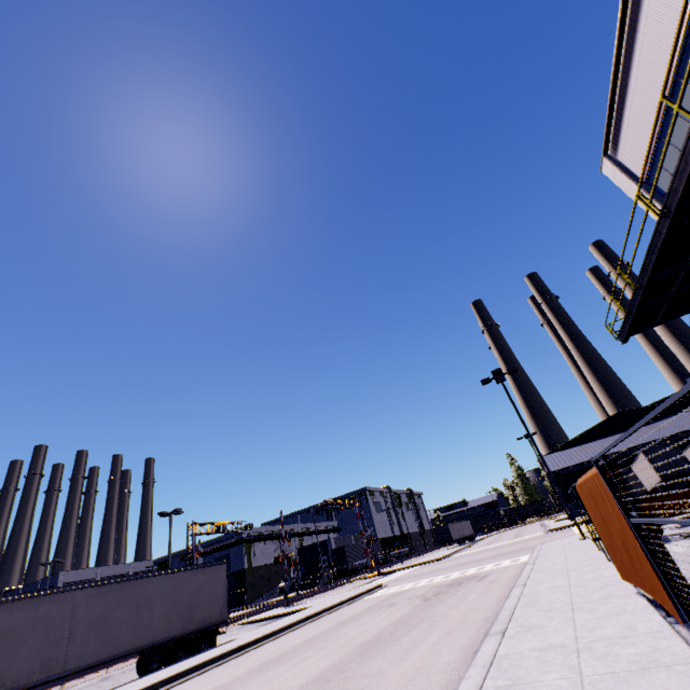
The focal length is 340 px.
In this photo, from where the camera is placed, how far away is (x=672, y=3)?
1009 centimetres

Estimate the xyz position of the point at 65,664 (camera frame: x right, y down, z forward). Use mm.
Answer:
(-10156, 11604, 12523)

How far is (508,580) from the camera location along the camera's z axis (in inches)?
550

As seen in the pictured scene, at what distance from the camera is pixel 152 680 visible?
11.7 meters

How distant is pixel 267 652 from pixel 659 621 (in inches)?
508

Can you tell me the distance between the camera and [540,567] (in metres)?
13.0

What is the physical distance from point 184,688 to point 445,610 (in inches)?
337

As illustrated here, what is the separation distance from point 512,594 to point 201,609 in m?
15.5

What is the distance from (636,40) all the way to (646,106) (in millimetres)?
2202

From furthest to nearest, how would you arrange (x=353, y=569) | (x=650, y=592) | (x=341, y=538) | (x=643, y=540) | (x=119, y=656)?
(x=341, y=538), (x=353, y=569), (x=119, y=656), (x=650, y=592), (x=643, y=540)

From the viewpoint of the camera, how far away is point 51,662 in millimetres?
12258

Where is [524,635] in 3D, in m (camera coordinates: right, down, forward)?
(3.19, 5.17, 6.14)

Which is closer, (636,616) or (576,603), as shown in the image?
(636,616)

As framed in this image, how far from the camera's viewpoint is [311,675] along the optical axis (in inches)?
330

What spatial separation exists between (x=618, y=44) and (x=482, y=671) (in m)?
18.9

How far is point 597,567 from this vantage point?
10.2 metres

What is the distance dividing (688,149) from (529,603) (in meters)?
11.1

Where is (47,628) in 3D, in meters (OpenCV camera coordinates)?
(-10.83, 10.32, 12.58)

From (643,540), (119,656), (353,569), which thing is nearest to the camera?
(643,540)

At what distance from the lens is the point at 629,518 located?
3.74 metres

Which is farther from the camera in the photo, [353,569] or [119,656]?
[353,569]

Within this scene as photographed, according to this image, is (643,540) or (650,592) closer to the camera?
(643,540)

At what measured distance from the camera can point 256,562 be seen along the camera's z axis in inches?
2279
